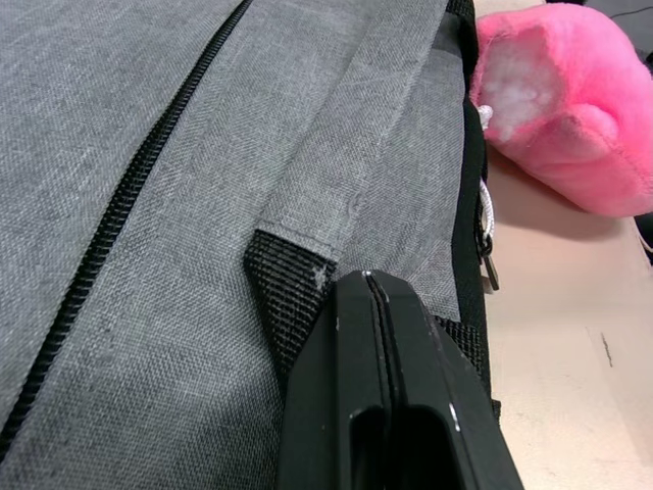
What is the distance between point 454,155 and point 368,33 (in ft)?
0.159

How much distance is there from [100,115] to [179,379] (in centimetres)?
6.5

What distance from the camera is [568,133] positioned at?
6.04 inches

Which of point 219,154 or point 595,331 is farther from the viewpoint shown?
point 595,331

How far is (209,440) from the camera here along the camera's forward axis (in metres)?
0.074

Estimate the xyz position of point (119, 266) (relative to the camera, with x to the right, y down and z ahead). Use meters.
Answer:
(-0.041, 0.005, 0.079)

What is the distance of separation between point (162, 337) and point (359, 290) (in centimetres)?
3.9

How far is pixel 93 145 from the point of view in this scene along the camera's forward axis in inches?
3.54

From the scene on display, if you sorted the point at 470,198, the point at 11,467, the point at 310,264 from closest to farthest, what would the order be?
1. the point at 11,467
2. the point at 310,264
3. the point at 470,198

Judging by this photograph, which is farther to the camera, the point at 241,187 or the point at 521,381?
the point at 521,381

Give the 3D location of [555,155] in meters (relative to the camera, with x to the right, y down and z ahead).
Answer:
(0.092, -0.035, 0.163)

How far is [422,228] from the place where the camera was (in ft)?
0.375

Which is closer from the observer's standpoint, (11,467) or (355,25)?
(11,467)

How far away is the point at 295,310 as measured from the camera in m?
0.084

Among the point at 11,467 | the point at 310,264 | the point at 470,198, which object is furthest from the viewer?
the point at 470,198

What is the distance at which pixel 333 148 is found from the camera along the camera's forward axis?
0.105m

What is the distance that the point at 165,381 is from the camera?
0.074 metres

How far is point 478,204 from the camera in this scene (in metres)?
0.133

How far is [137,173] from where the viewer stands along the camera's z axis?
9.0 centimetres

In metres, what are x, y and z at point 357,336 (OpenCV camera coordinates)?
(0.005, 0.016, 0.069)

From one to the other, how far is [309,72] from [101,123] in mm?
60

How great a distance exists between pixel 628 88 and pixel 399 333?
6.06 inches

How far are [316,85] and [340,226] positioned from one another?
1.95 inches
